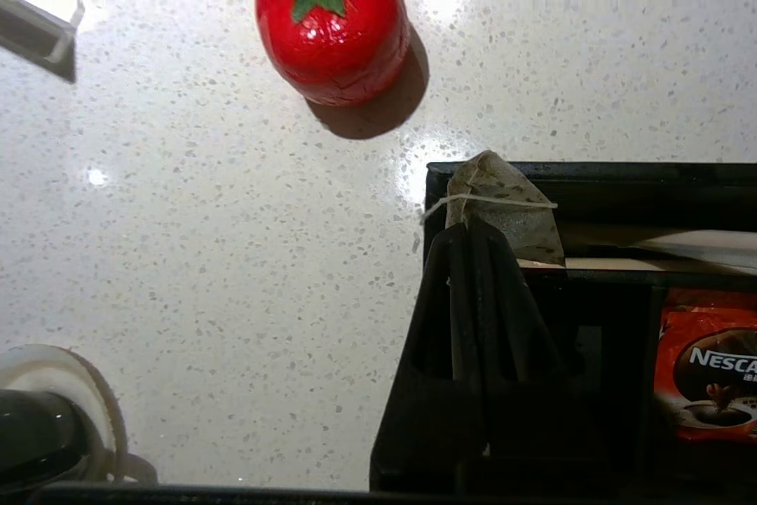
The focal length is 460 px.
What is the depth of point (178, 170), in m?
0.27
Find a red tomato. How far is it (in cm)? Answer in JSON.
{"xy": [337, 53], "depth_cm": 20.3}
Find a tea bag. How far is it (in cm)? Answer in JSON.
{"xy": [493, 195], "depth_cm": 14.7}
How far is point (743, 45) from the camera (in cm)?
23.6
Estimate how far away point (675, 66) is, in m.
0.24
